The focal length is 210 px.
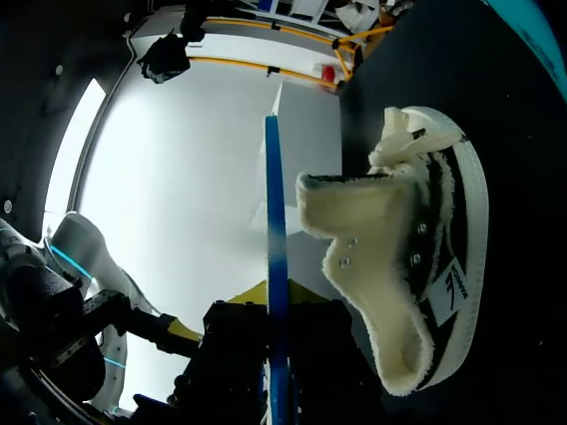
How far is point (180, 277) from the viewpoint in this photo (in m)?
1.433

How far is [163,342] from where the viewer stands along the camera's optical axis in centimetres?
11.9

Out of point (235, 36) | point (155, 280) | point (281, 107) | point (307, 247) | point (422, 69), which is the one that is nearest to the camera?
point (422, 69)

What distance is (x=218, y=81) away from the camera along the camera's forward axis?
165.0 centimetres

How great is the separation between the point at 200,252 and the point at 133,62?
2290 millimetres

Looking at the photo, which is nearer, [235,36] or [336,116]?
[336,116]

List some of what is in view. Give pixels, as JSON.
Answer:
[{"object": "insole", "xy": [276, 249]}]

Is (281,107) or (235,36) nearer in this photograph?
(281,107)

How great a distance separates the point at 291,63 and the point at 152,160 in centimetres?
172.8

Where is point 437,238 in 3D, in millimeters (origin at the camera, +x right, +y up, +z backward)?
(92, -16, -101)

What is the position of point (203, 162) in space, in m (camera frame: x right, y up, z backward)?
(-0.636, 0.397, -1.556)

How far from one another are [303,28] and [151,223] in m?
2.363

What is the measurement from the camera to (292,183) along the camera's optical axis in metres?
0.361

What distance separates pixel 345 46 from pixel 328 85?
798mm

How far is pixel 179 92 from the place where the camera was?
156.4 centimetres

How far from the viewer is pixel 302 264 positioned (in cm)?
53.4

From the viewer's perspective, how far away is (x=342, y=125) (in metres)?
0.409

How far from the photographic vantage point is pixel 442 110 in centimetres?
15.6
